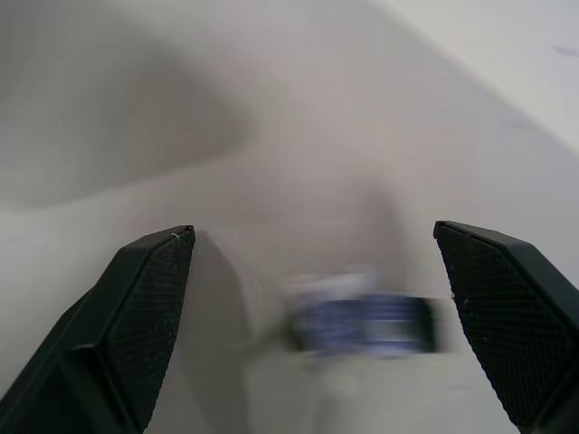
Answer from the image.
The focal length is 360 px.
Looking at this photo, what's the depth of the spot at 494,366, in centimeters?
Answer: 7 cm
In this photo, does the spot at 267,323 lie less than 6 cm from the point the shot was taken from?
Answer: no
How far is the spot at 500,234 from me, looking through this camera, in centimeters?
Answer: 8 cm
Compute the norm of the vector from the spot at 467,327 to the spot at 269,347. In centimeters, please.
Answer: 5 cm
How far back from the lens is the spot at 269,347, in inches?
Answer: 4 in
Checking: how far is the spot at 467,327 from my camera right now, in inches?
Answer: 3 in
